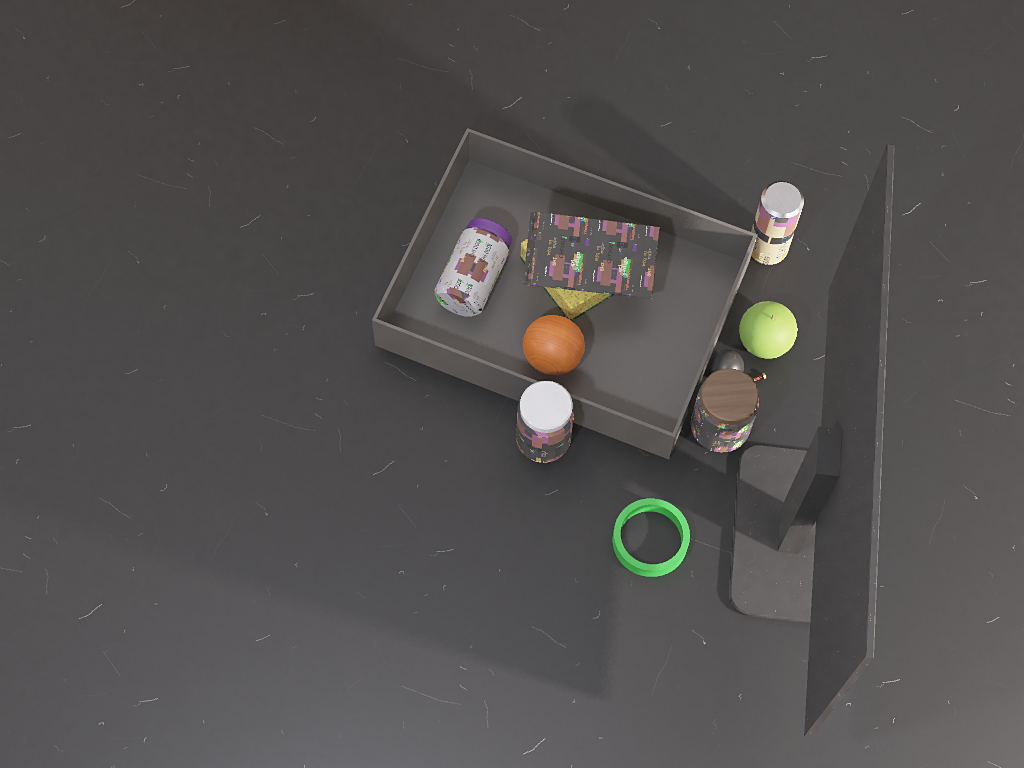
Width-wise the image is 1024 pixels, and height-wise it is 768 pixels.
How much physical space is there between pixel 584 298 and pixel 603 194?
154 mm

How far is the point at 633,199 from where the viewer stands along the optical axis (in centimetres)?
229.3

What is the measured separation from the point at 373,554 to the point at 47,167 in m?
0.699

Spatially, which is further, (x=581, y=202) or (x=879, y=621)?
(x=581, y=202)

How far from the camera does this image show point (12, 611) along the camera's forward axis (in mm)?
2122

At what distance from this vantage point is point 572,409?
2.136 metres

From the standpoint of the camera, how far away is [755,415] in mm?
2147

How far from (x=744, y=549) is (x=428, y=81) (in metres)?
0.778

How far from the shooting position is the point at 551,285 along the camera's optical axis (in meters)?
2.200

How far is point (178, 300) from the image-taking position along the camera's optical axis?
228.9cm

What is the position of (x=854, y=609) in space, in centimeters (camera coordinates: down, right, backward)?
(21.9, 33.2, -172.6)

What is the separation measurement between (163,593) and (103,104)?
0.697m

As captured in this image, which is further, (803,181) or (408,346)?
(803,181)

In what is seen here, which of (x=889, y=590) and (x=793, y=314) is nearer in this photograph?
(x=889, y=590)

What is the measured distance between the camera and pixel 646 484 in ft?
7.213

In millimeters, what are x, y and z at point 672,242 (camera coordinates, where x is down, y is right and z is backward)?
(-185, 210, -2330)

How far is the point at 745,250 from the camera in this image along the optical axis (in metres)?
2.294
